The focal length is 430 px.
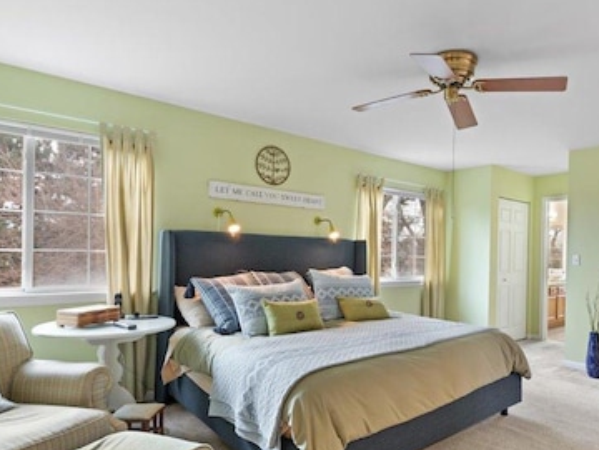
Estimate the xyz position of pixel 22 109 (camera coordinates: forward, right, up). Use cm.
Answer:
(353, -191, 80)

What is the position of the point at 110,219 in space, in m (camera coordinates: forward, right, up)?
(3.71, -1.43, 0.02)

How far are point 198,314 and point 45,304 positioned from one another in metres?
1.06

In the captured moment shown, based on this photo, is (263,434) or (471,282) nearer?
(263,434)

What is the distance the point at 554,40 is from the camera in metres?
2.40

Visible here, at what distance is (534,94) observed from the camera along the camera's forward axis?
10.5ft

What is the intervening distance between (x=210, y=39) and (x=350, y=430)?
241cm

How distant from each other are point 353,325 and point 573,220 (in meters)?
3.05

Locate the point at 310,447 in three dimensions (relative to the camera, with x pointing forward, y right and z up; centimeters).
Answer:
(204, 6, -108)

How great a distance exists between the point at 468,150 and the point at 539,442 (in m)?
3.35

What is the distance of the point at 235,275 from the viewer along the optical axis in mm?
4045

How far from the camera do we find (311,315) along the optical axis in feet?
11.2

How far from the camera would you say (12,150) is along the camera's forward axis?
3594 mm

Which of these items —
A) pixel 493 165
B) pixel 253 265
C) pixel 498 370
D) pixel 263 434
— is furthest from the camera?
pixel 493 165

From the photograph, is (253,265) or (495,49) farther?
(253,265)

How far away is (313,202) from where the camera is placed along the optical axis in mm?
4910

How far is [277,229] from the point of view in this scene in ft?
15.3

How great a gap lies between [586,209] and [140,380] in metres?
4.83

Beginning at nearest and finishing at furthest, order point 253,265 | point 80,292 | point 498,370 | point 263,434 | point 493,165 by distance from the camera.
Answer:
1. point 263,434
2. point 498,370
3. point 80,292
4. point 253,265
5. point 493,165

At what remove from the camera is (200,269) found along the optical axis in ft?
13.3

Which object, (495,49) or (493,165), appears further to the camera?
(493,165)

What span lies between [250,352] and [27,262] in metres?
1.90

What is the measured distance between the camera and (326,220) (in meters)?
4.98
